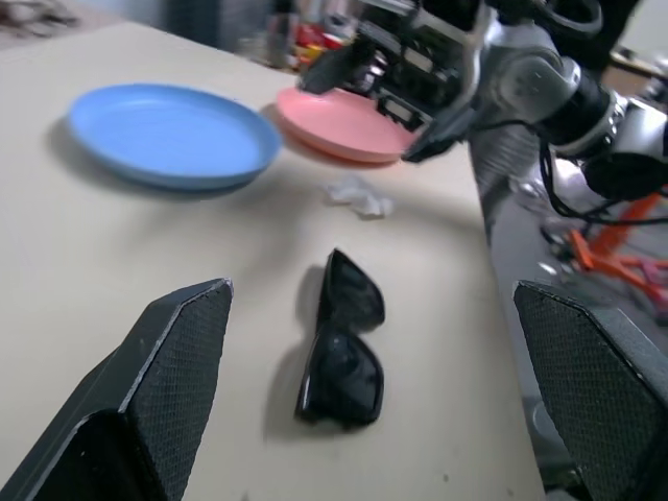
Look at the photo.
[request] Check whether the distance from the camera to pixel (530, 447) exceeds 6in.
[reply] Yes.
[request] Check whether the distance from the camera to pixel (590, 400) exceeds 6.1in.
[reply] No.
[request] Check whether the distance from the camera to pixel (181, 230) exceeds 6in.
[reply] Yes.
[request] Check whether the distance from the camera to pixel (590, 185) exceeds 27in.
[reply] No.
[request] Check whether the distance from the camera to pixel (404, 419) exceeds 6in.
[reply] Yes.
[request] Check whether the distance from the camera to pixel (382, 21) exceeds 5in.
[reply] Yes.
